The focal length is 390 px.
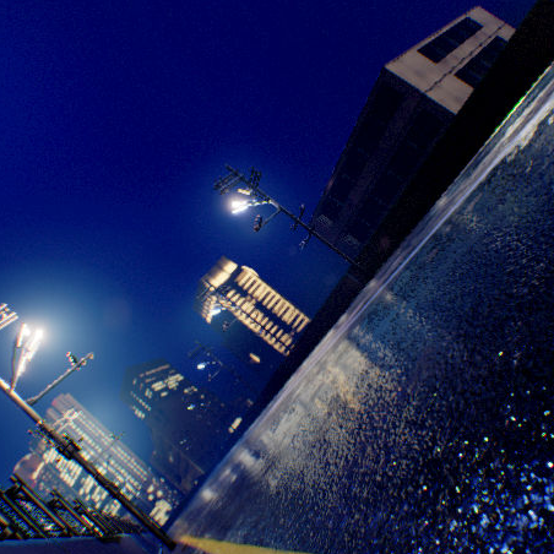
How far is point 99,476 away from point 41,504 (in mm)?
6957

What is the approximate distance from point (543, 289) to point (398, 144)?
26.8 m

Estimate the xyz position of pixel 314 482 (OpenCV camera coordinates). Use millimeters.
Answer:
(239, 1235, 2409)

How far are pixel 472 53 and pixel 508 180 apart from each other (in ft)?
103

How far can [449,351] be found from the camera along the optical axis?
179cm

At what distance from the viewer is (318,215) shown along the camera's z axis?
3455 centimetres

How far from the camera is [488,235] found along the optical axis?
2.68 metres

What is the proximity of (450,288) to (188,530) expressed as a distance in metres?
11.9

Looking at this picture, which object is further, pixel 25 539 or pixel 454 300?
pixel 25 539

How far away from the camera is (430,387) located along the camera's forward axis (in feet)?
5.54

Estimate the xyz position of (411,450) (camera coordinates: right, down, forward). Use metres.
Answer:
(0.50, 0.64, 1.44)

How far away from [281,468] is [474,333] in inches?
115

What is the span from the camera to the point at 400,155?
26592 mm

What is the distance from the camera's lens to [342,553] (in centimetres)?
139

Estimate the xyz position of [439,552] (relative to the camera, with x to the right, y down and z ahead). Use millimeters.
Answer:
(385, 643, 915)

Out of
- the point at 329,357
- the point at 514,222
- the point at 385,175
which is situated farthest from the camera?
the point at 385,175

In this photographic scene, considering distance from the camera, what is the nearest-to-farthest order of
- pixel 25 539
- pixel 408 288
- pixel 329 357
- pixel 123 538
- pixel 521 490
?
pixel 521 490 < pixel 25 539 < pixel 408 288 < pixel 329 357 < pixel 123 538

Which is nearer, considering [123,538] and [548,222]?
[548,222]

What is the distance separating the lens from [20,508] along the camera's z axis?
5.69 metres

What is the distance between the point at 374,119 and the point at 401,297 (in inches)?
975

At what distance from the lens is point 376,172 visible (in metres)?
27.9

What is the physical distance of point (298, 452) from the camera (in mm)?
3664

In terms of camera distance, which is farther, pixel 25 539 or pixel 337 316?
pixel 337 316
